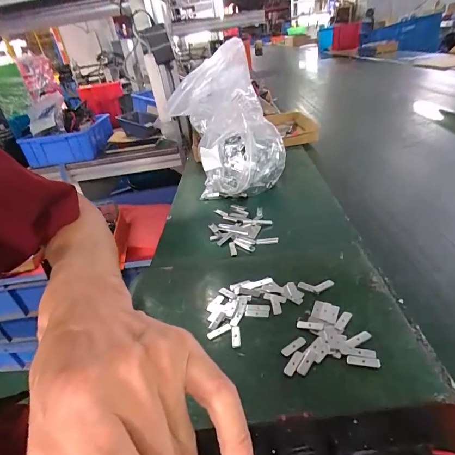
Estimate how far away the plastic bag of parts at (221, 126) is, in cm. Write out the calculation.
Edge pixels: (204, 61), (255, 194)
Actual span ~ 25.7 cm
Apparent span = sqrt((255 - 204)**2 + (194 - 61)**2) = 142 px
Focal length ~ 310 px
Distance from the camera = focal length * actual span / apparent span = 310 * 25.7 / 142 = 56.1 cm
